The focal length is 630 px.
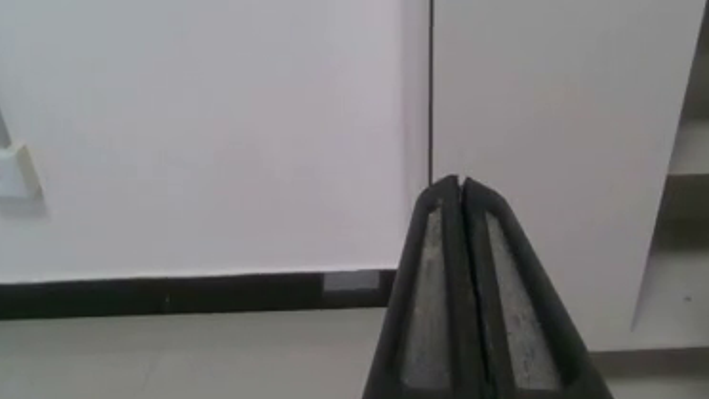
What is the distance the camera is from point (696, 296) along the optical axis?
76.5 centimetres

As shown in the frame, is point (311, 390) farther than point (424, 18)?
Yes

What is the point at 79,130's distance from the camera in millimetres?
848

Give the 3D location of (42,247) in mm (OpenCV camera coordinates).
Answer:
(-447, 70, 927)

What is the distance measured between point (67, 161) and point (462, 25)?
23.45 inches

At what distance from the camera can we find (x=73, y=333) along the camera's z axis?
95.0 centimetres

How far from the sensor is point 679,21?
516 millimetres

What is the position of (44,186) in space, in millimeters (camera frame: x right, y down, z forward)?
(-422, -17, 884)

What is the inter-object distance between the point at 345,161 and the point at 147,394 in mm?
416

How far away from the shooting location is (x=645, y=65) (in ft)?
1.762

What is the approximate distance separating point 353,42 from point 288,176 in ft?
0.670

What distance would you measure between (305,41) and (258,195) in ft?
0.743

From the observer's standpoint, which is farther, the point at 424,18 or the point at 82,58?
the point at 82,58

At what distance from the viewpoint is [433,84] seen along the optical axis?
1.786ft

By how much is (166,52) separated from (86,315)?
1.413 ft

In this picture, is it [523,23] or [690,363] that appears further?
[690,363]

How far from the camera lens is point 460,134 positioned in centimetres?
56.8

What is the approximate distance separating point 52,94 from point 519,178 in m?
0.603

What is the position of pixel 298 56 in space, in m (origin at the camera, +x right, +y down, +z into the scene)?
(-0.069, -0.178, 0.795)

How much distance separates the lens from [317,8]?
770 millimetres

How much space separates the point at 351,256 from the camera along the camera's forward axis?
3.027 feet
